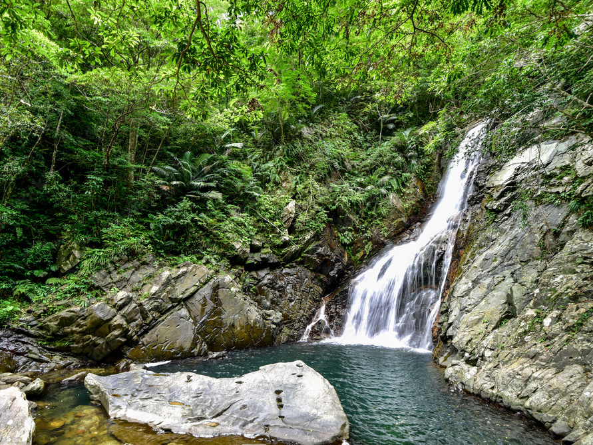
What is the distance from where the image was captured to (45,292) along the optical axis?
717 centimetres

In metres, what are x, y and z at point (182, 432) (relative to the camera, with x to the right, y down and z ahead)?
(-1.66, 3.05, 4.13)

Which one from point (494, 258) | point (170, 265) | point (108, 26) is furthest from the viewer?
point (170, 265)

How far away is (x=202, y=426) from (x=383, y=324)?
7265mm

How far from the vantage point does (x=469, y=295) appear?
7417mm

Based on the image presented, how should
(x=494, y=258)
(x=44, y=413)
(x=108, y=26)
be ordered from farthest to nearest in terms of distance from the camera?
(x=494, y=258) > (x=44, y=413) > (x=108, y=26)

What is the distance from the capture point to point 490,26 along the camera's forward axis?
4160mm

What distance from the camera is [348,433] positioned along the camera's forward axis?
165 inches

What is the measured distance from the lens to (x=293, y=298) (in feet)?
35.1

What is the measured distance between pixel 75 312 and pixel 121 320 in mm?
1041

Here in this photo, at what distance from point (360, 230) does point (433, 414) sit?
8453 millimetres

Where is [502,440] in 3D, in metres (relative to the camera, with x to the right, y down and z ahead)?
(2.88, 3.04, 4.06)

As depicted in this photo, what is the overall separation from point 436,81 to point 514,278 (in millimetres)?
5423

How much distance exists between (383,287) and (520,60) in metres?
7.58

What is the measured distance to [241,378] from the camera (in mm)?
5204

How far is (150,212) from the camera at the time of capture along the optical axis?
10.1 m

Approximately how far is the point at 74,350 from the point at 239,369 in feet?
13.1

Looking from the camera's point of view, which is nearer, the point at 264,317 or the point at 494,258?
the point at 494,258

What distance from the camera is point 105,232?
27.9 feet

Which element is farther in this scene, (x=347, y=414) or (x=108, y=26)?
(x=347, y=414)

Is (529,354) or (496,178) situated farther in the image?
(496,178)

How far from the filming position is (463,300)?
749 cm

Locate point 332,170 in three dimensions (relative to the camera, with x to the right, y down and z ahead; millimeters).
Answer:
(1770, -2597, 14256)
